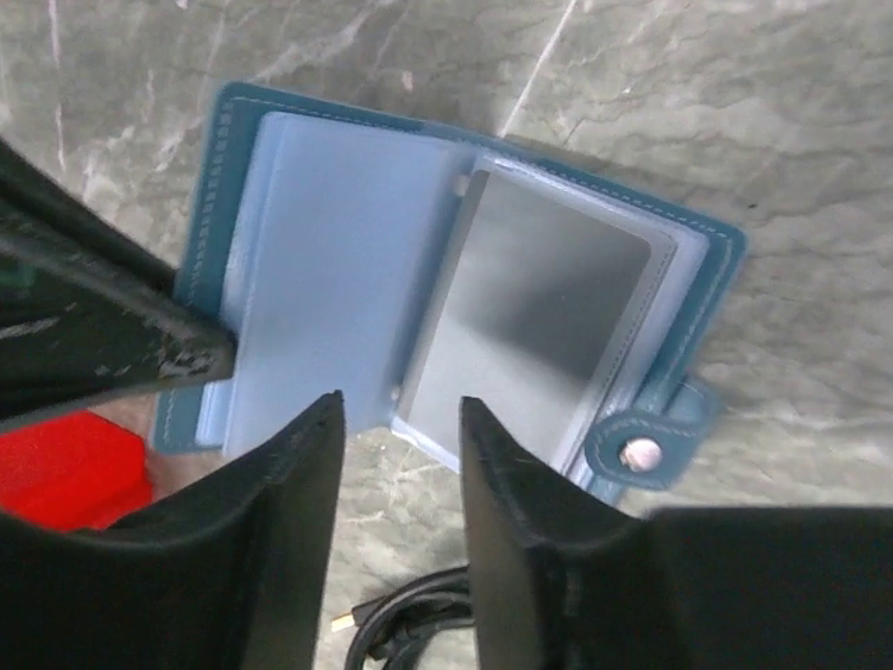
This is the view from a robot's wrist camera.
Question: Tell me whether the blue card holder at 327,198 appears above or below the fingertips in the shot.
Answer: above

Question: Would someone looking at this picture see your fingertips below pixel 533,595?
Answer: no

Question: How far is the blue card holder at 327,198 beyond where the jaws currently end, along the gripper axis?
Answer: approx. 39 millimetres

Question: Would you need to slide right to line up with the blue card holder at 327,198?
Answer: no

